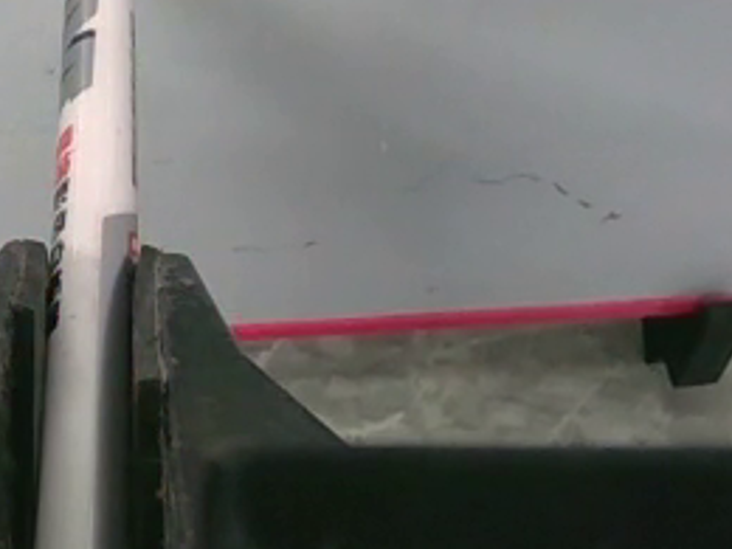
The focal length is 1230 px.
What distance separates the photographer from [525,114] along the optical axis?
0.267m

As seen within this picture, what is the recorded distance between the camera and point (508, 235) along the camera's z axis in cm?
29.8

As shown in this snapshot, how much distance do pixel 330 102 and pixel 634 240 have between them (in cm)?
9.6

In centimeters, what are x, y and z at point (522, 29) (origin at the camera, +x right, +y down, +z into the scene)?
(3.0, -4.9, 24.8)

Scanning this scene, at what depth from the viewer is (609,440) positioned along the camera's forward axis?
36.1cm

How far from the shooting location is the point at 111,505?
0.114 meters

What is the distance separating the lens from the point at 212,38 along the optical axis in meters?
0.230

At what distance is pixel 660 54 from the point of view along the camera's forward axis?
26.3cm

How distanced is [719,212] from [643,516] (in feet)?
0.931

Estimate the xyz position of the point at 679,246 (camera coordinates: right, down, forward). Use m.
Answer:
(0.075, -0.008, 0.317)

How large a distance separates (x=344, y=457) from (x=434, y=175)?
0.241 m

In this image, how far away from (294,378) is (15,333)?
220mm

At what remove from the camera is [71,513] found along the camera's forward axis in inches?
4.42

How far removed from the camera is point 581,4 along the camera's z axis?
24.6 cm

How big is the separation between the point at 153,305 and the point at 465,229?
17.5 cm

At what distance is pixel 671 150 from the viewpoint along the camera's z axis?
288mm

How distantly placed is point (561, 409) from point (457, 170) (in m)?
0.105

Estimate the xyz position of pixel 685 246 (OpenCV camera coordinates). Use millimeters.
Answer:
(76, -8, 318)
